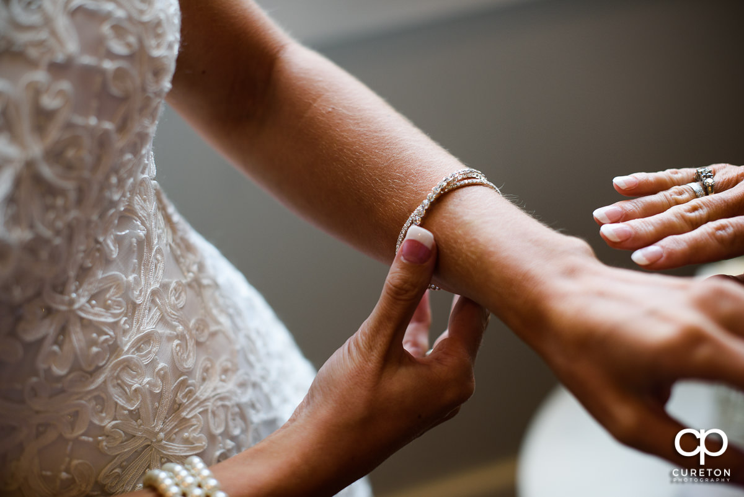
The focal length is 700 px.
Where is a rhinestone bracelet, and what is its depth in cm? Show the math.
Position in the image: (436, 193)
Opposite edges: (395, 246), (473, 169)
Size in the image = √((473 − 395)² + (246 − 169)²) = 110 px
Real size ≈ 5.3 cm
Distance from the camera = focal length × real size ÷ size in the image = 700 × 5.3 ÷ 110 = 33.7 cm
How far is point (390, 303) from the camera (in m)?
0.312
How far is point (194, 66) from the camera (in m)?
0.377
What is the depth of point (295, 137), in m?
0.380
